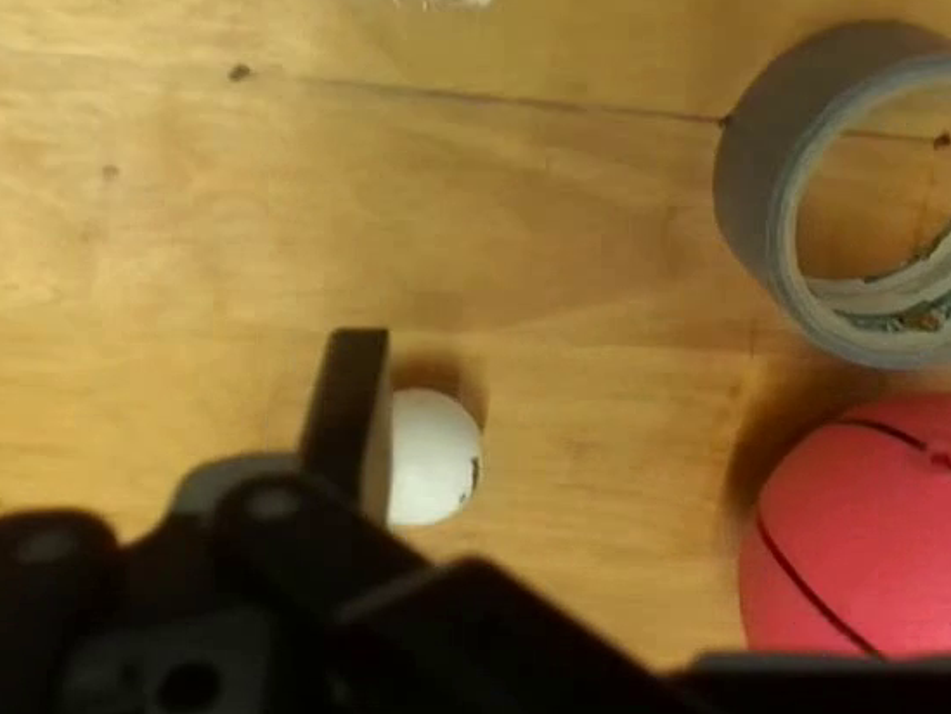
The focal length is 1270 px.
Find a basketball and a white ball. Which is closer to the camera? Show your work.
Basketball: at (925, 550), depth ~ 32.4 cm
White ball: at (432, 423), depth ~ 36.7 cm
Comparison: 32.4 < 36.7
Closer to the camera: basketball
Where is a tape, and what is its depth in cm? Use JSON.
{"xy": [901, 319], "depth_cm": 37.4}
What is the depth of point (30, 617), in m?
0.097
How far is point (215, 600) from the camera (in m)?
0.110
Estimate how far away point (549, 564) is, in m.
0.419
